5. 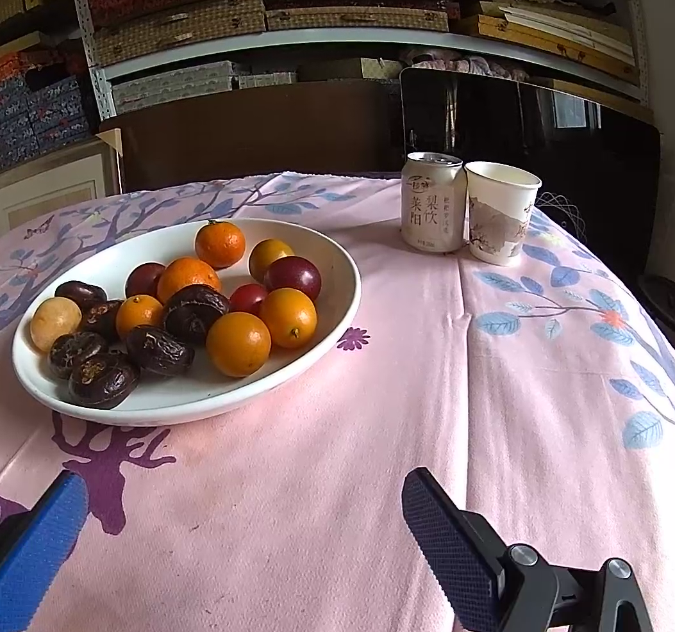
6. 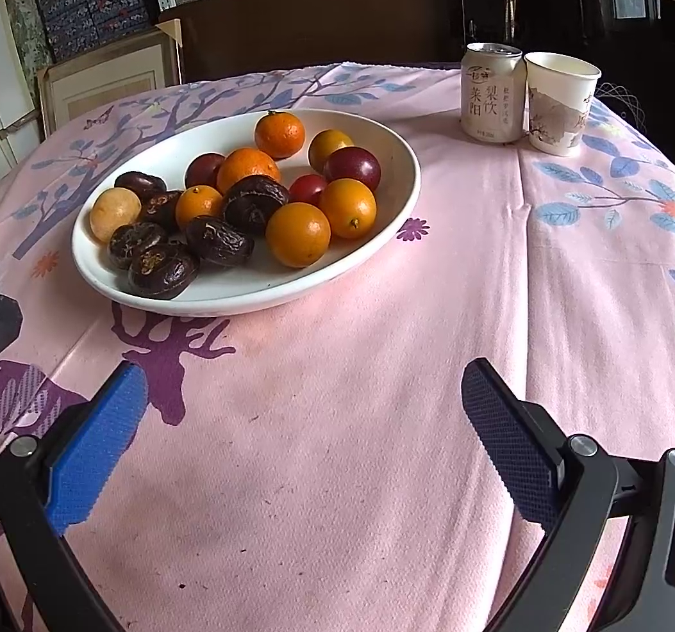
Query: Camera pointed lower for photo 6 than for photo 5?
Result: Yes
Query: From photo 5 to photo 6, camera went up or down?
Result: Down
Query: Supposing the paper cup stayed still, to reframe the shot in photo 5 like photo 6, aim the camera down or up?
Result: Down
